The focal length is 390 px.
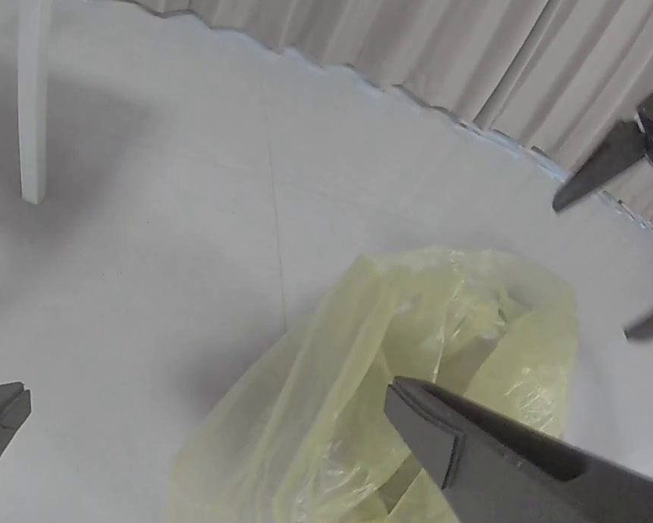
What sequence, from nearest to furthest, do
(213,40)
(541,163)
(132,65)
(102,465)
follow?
(102,465)
(132,65)
(213,40)
(541,163)

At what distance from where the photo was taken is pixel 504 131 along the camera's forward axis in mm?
1446

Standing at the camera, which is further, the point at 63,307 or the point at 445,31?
the point at 445,31

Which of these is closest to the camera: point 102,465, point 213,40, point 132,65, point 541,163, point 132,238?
point 102,465

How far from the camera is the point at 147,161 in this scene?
570 millimetres

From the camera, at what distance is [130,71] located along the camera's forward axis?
0.71m

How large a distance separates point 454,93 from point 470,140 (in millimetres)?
173

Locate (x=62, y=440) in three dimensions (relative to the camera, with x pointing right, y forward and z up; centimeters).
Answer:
(-22.4, 29.3, -17.5)

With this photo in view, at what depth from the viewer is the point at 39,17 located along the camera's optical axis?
0.26m

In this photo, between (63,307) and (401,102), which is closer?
(63,307)

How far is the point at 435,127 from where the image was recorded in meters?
1.30

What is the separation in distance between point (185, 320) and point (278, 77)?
0.82 m

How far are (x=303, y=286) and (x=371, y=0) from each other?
0.99m

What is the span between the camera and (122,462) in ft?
1.03

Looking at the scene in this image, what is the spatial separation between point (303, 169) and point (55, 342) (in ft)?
1.84

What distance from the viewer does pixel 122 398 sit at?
1.147 feet

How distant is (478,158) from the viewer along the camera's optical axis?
1.29 metres

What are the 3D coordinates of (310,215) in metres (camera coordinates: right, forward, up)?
(-0.026, 0.687, 0.078)

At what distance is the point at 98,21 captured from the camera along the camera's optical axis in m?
0.81

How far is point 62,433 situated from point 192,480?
5.11 inches

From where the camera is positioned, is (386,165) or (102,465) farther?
(386,165)

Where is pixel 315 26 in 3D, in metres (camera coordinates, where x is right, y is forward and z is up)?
(0.001, 1.117, 0.724)

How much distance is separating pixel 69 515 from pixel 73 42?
928 mm
